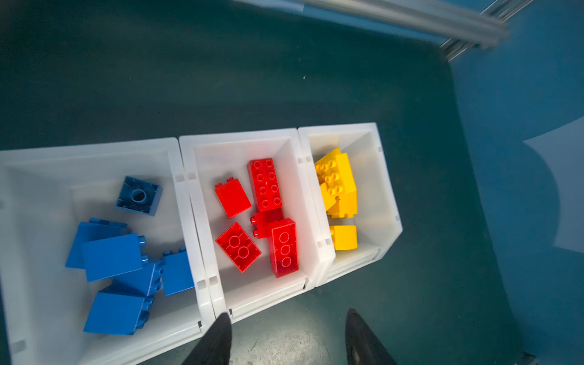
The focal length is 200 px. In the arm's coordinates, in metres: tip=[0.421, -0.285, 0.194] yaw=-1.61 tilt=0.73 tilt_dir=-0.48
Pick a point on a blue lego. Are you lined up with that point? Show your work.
Blue lego: at (140, 194)
Where the gripper would land if lowered vertically: (237, 265)
Error right in the image ≈ -0.103 m
Error up in the image ≈ 0.073 m
Image right, in the arm's axes = (cos(yaw), sin(yaw)) = (cos(-1.61), sin(-1.61)) = (-0.039, -0.999)
Image up, in the arm's axes = (-sin(yaw), cos(yaw)) = (0.999, -0.039)
Move = error right × image right + error up × image up = -0.103 × (-0.039, -0.999) + 0.073 × (0.999, -0.039) = (0.077, 0.100) m
Goal = tip + move = (0.421, -0.285) + (0.077, 0.100) = (0.498, -0.185) m
Distance to move = √(0.077² + 0.100²) = 0.126 m
Lined up (within 0.02 m)? 0.126 ≥ 0.02, so no
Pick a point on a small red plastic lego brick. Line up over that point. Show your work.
Small red plastic lego brick: at (234, 241)
Where the gripper would land if lowered vertically: (237, 265)
Error right in the image ≈ -0.004 m
Error up in the image ≈ 0.026 m
Image right, in the arm's axes = (cos(yaw), sin(yaw)) = (cos(-1.61), sin(-1.61)) = (-0.039, -0.999)
Image up, in the arm's axes = (-sin(yaw), cos(yaw)) = (0.999, -0.039)
Move = error right × image right + error up × image up = -0.004 × (-0.039, -0.999) + 0.026 × (0.999, -0.039) = (0.026, 0.003) m
Goal = tip + move = (0.421, -0.285) + (0.026, 0.003) = (0.447, -0.282) m
Distance to move = √(0.026² + 0.003²) = 0.026 m
Lined up to begin with (within 0.02 m)? 0.026 ≥ 0.02, so no
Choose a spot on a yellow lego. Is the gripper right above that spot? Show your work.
Yellow lego: at (343, 233)
Where the gripper would land if lowered vertically: (237, 265)
Error right in the image ≈ 0.141 m
Error up in the image ≈ 0.034 m
Image right, in the arm's axes = (cos(yaw), sin(yaw)) = (cos(-1.61), sin(-1.61)) = (-0.039, -0.999)
Image up, in the arm's axes = (-sin(yaw), cos(yaw)) = (0.999, -0.039)
Move = error right × image right + error up × image up = 0.141 × (-0.039, -0.999) + 0.034 × (0.999, -0.039) = (0.028, -0.142) m
Goal = tip + move = (0.421, -0.285) + (0.028, -0.142) = (0.449, -0.427) m
Distance to move = √(0.028² + (-0.142)²) = 0.145 m
Lined up (within 0.02 m)? 0.145 ≥ 0.02, so no
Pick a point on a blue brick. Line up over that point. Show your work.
Blue brick: at (118, 313)
Where the gripper would land if lowered vertically: (237, 265)
Error right in the image ≈ -0.107 m
Error up in the image ≈ -0.032 m
Image right, in the arm's axes = (cos(yaw), sin(yaw)) = (cos(-1.61), sin(-1.61)) = (-0.039, -0.999)
Image up, in the arm's axes = (-sin(yaw), cos(yaw)) = (0.999, -0.039)
Move = error right × image right + error up × image up = -0.107 × (-0.039, -0.999) + (-0.032) × (0.999, -0.039) = (-0.028, 0.108) m
Goal = tip + move = (0.421, -0.285) + (-0.028, 0.108) = (0.393, -0.177) m
Distance to move = √((-0.028)² + 0.108²) = 0.112 m
Lined up to begin with (within 0.02 m)? 0.112 ≥ 0.02, so no
